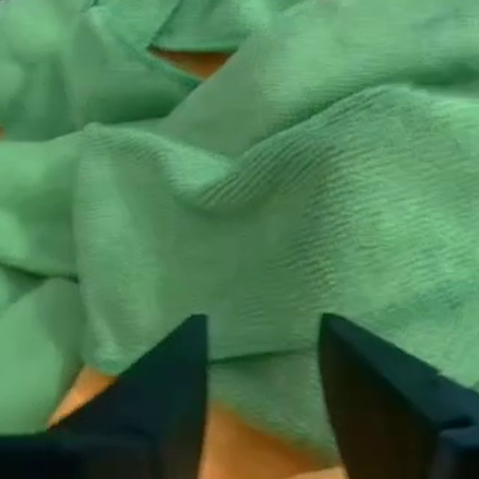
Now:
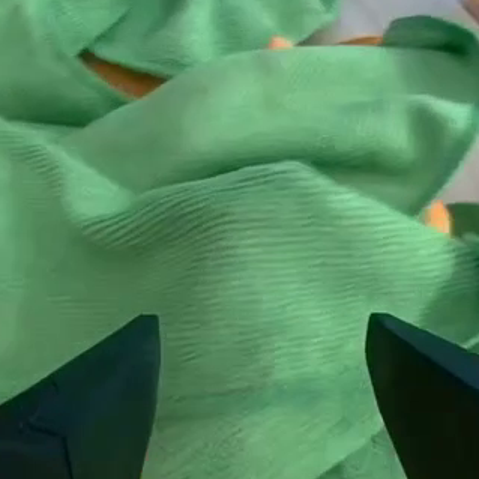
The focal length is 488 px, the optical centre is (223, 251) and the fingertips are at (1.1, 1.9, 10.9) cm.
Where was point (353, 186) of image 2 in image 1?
[451, 94]
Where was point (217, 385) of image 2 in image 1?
[361, 306]
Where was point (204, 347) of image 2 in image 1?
[341, 274]
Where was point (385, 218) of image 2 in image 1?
out of view
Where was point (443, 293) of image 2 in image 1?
out of view
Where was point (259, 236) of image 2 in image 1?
[369, 159]
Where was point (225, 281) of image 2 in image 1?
[347, 208]
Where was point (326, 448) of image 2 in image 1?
[478, 354]
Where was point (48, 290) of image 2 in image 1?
[178, 262]
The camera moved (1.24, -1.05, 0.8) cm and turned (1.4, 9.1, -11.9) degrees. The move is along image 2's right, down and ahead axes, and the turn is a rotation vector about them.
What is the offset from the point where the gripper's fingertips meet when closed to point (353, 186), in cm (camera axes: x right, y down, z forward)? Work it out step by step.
Match in image 1: (451, 94)
Lens distortion: small, but the parallax is too slight for a reliable depth
Depth by eye ≈ 15.7 cm
Right of the camera = (x - centre x) · depth / focal length = (353 - 223) · 15.7 / 488 = 4.2 cm
Down from the camera = (y - centre y) · depth / focal length = (186 - 251) · 15.7 / 488 = -2.1 cm
Offset = (right, down, depth) - fingertips = (4.2, -2.1, 15.7) - (1.1, 1.9, 10.9) = (3.1, -4.0, 4.8) cm
Between the fingers? no
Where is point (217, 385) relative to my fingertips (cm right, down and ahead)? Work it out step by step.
Match in image 1: (361, 306)
Lens distortion: small
Corrected for the turn = (361, 306) rotated by (-1.4, -9.1, 11.9) degrees = (266, 335)
Disparity in y = 335 - 385 = -50 px
Pixels from centre = 335 - 251 = 84 px
Depth = (focal length · move down - pixels from centre · move ahead) / disparity = (488 · (-1.05) - 84 · 0.8) / (-50) = (-512.4 - 67.2) / (-50) = -579.6 / (-50) = 11.6 cm
Right of the camera = (x - centre x) · depth / focal length = (217 - 223) · 11.6 / 488 = -0.1 cm
Down from the camera = (y - centre y) · depth / focal length = (385 - 251) · 11.6 / 488 = 3.2 cm
Offset = (right, down, depth) - fingertips = (-0.1, 3.2, 11.6) - (1.1, 1.9, 10.9) = (-1.2, 1.3, 0.7) cm
Between the fingers? maybe
